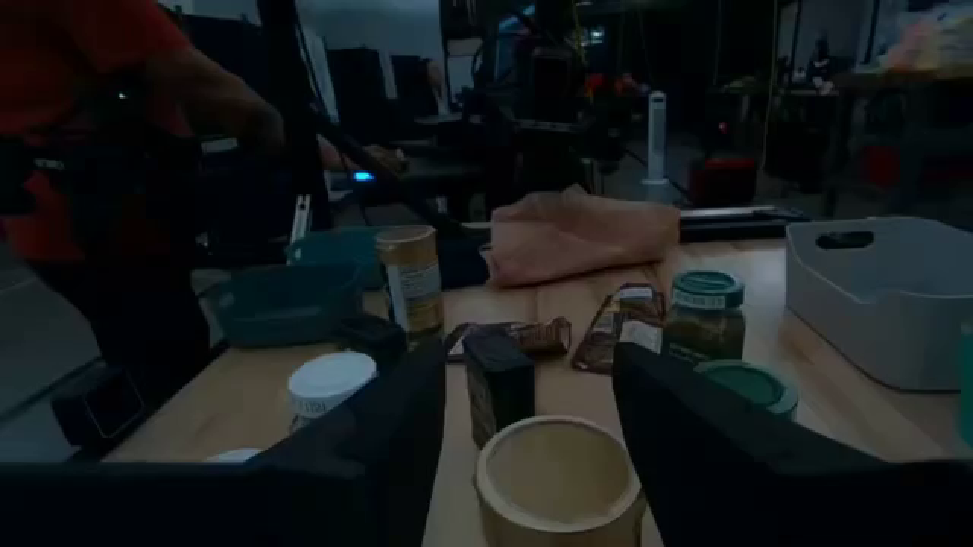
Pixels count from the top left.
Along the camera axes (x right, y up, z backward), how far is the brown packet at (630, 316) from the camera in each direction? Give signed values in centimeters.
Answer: (13.7, -4.0, -48.3)
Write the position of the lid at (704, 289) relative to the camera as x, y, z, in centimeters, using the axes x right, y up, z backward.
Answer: (13.8, -0.9, -31.6)
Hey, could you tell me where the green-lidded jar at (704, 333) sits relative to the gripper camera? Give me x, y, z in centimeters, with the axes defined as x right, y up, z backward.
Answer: (13.8, -3.7, -31.7)
